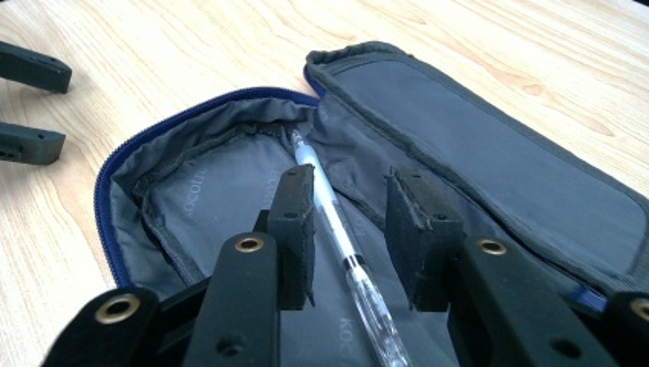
Give a pixel on an open pencil case, and its distance along the optical axis in centimetres. It may not be in the frame, in which case answer "NOT_FOUND".

(492,161), 17.5 cm

How much distance separates the camera from the pen? It may not be in the frame, in which case answer "NOT_FOUND".

17.1 cm.

Pick the farther one: the point at (437,251) or the point at (34,306).

The point at (34,306).

